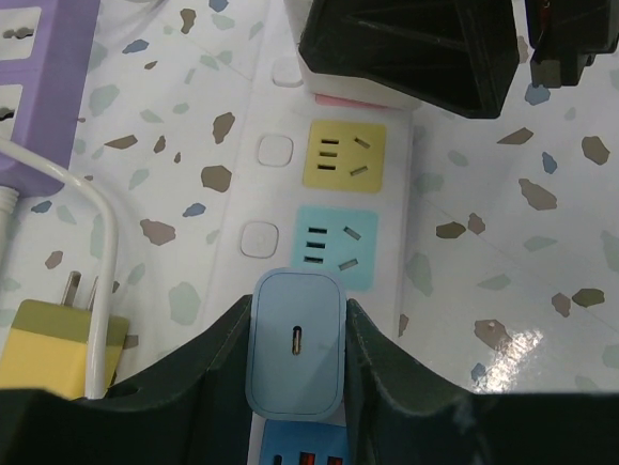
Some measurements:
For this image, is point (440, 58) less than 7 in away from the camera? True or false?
True

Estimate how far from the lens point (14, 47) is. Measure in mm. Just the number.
222

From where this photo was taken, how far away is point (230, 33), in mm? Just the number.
248

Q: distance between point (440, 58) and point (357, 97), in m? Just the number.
0.069

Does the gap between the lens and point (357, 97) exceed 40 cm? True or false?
False

